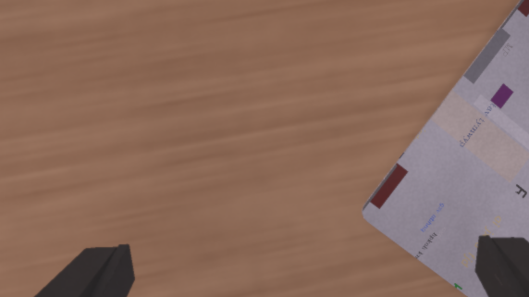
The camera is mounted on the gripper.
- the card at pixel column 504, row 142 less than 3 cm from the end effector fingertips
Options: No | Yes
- No
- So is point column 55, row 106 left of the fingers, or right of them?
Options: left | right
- left
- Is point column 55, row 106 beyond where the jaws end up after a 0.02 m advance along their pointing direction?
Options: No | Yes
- Yes
